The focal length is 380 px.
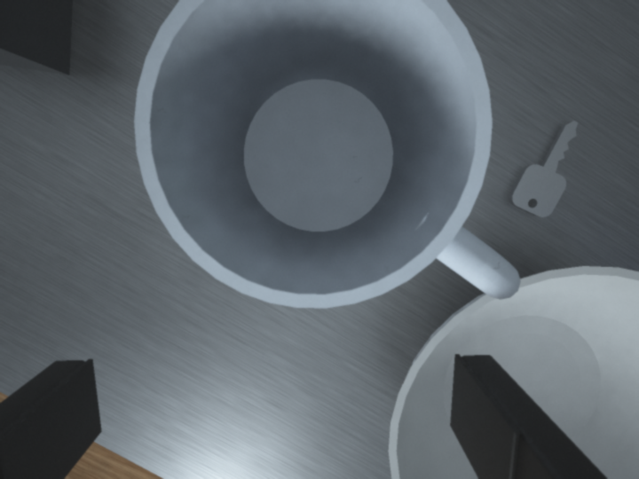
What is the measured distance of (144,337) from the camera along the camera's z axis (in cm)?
18.1

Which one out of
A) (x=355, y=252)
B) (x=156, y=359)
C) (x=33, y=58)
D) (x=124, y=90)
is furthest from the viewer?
(x=156, y=359)

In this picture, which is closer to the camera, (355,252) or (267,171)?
(355,252)

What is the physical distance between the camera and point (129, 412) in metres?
0.19

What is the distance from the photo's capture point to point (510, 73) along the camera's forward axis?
6.29 inches

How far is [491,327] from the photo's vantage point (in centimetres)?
17.4

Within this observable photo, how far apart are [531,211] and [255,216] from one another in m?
0.12

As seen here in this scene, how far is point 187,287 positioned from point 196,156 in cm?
9.1

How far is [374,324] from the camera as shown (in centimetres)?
17.9

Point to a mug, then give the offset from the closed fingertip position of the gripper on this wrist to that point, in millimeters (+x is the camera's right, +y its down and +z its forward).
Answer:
(319, 145), offset (11, -81, 57)

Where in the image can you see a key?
[543,178]

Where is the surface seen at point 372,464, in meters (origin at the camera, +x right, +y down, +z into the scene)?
(0.026, 0.112, 0.191)

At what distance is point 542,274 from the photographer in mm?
132

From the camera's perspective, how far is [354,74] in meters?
0.14

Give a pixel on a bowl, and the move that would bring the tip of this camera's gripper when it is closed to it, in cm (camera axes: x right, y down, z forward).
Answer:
(548, 357), offset (11.7, 1.2, 7.2)

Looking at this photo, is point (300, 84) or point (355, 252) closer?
point (355, 252)

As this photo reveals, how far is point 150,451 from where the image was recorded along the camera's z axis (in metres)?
0.19

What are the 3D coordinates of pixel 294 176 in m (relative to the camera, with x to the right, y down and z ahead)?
(-0.011, -0.027, 0.164)

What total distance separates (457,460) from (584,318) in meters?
0.09

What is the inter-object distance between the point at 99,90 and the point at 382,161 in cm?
12.4
